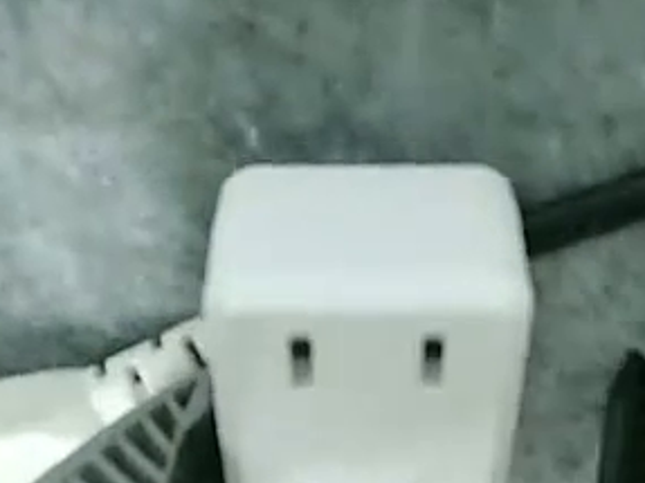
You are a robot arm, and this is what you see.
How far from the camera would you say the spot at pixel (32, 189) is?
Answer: 10.8 cm
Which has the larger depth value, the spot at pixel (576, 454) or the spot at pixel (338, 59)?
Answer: the spot at pixel (576, 454)
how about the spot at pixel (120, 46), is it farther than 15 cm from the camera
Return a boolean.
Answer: false
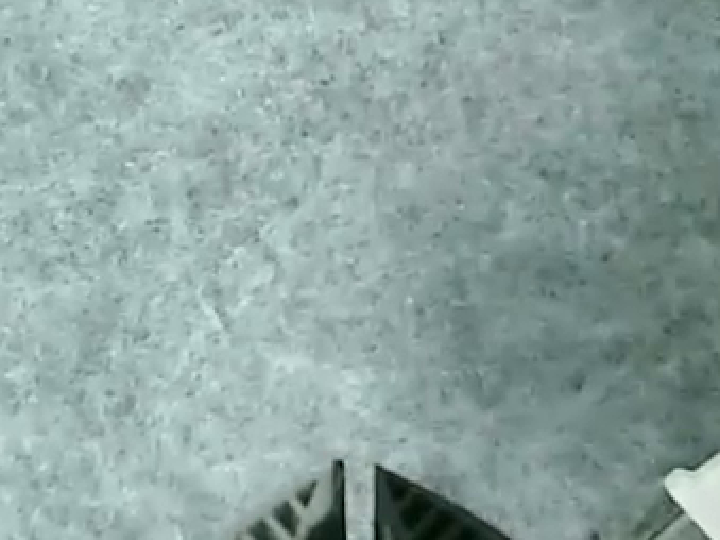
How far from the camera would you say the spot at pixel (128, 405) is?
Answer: 16.0 cm
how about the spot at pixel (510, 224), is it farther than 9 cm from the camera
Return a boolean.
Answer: true
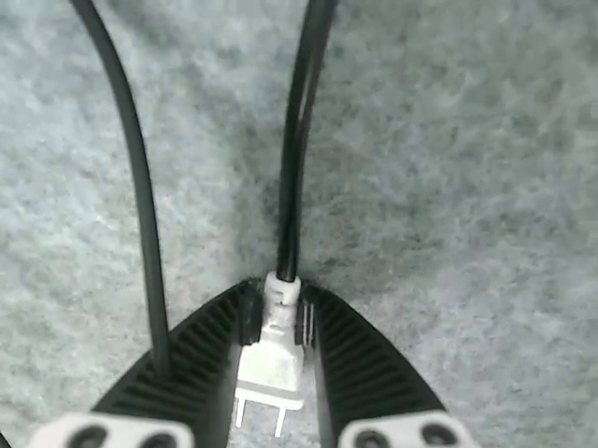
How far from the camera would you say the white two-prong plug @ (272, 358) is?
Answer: 11.6 cm
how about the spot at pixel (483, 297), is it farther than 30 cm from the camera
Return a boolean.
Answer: false
